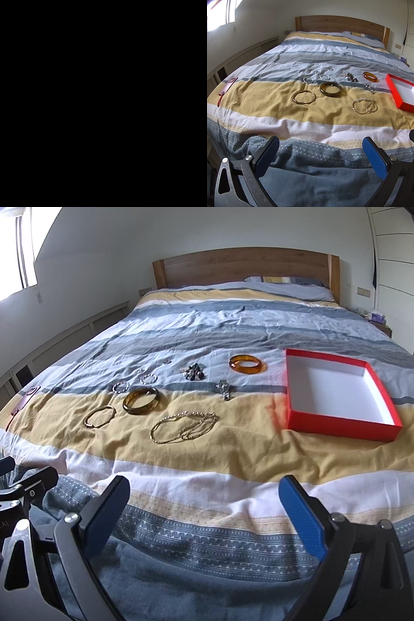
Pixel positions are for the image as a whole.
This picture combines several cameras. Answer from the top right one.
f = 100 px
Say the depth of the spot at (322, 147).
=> 17.7 centimeters, roughly.
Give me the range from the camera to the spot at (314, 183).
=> Estimated at 12.8 centimeters.
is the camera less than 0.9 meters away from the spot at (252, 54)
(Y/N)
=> N
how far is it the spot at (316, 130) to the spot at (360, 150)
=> Roughly 11.0 centimeters in a straight line.
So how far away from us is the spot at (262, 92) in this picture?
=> Depth: 34.5 centimeters.
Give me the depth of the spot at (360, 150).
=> I'd estimate 16.1 centimeters.
